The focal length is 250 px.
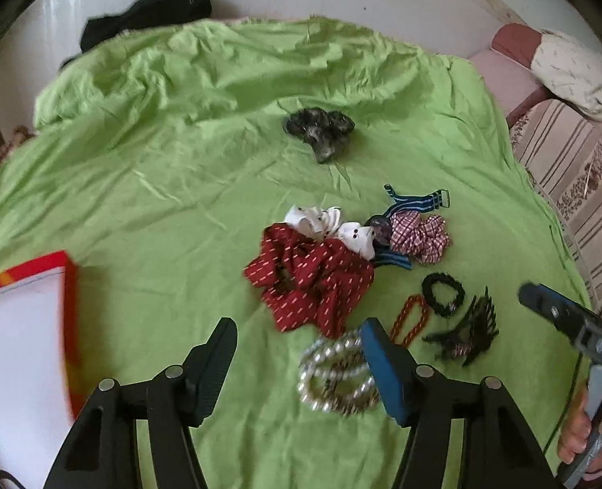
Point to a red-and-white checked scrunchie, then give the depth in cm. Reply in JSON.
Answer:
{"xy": [420, 237], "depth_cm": 23.8}

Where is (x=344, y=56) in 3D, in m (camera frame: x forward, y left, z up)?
(0.334, -0.075, 0.329)

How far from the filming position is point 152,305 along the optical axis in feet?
0.58

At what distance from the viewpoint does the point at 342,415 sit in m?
0.15

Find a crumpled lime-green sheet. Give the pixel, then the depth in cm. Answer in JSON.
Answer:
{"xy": [181, 183], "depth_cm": 26.3}

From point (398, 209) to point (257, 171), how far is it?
0.17m

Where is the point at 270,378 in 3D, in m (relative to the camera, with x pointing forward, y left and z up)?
(0.163, 0.023, -0.099)

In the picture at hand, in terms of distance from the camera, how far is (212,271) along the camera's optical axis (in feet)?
0.68

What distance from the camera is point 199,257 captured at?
0.21 m

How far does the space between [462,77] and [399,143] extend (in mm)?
256

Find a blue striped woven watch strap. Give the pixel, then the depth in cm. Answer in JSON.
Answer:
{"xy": [414, 201], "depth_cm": 26.8}

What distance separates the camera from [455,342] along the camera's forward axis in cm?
17.8

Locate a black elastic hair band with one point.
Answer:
(443, 293)

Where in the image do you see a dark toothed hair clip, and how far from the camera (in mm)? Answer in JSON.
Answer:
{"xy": [469, 331], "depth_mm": 181}

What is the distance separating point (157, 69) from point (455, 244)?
0.54m

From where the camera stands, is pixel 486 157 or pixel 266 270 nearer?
pixel 266 270

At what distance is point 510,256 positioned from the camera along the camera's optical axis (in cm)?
28.0

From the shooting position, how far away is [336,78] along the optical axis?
35.6 centimetres

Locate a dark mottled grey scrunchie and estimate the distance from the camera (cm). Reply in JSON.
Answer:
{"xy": [320, 132], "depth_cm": 30.0}

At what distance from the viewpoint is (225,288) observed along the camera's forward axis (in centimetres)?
19.8

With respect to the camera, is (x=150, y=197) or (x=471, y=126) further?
(x=471, y=126)

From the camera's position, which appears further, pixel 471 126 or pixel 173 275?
pixel 471 126

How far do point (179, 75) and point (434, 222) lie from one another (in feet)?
1.45
